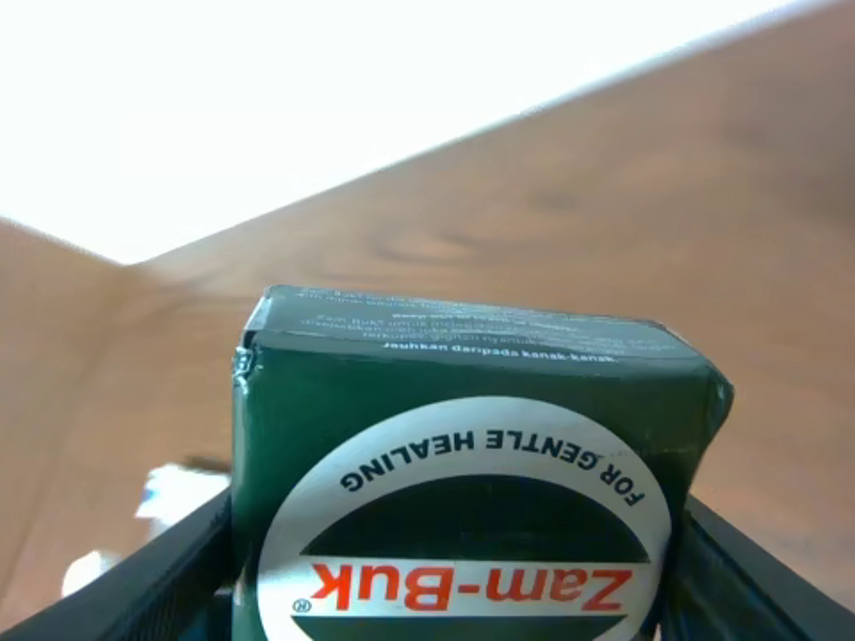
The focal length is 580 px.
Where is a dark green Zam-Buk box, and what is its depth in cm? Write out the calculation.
Position in the image: (472, 438)
Opposite edges: (236, 463), (695, 470)
Size in the image = √((695 - 236)² + (470 - 463)²) = 459 px
Real size ≈ 6.0 cm
Depth = focal length × real size / size in the image = 580 × 6.0 / 459 = 7.6 cm
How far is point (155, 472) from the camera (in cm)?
69.8
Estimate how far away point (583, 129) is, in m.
0.434
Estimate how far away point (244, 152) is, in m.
0.638
